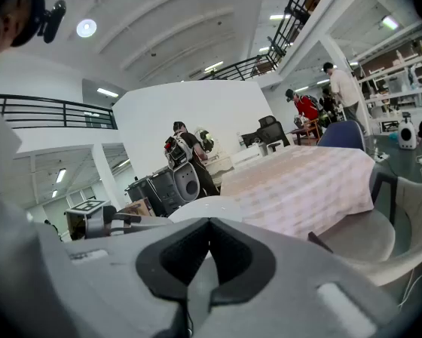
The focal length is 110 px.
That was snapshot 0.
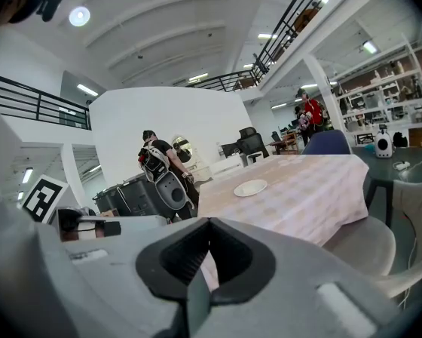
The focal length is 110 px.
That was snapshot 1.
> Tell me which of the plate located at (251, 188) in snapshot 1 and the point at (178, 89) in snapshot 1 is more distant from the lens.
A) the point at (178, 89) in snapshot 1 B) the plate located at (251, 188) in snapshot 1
A) the point at (178, 89) in snapshot 1
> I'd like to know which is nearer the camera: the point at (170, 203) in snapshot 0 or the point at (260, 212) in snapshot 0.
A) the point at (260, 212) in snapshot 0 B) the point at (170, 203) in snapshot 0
A) the point at (260, 212) in snapshot 0
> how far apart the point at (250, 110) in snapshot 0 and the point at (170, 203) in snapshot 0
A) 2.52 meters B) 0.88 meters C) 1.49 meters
A) 2.52 meters
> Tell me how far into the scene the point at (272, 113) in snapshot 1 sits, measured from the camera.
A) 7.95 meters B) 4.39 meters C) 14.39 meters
B) 4.39 meters
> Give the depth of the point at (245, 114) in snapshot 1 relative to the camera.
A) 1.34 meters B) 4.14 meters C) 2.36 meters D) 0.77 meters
C) 2.36 meters
